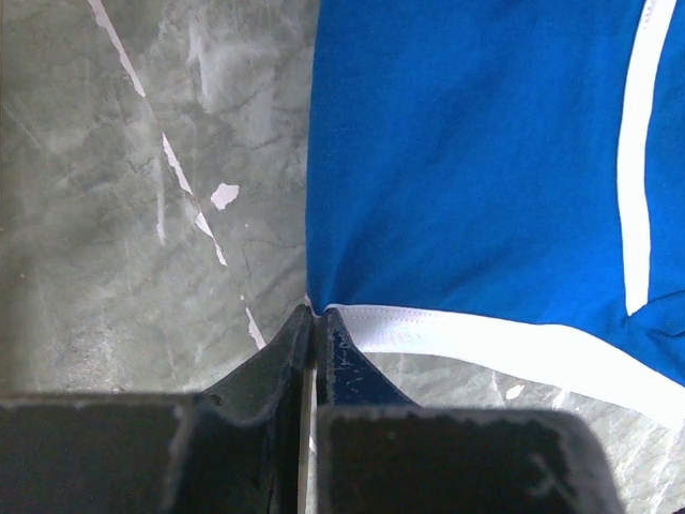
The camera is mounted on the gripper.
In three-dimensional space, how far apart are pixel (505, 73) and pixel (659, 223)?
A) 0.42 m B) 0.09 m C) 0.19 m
B
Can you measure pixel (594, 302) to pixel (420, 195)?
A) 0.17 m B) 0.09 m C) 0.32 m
B
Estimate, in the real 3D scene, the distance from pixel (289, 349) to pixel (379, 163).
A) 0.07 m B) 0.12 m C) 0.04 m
A
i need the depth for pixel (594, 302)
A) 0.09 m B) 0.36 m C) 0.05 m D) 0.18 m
D
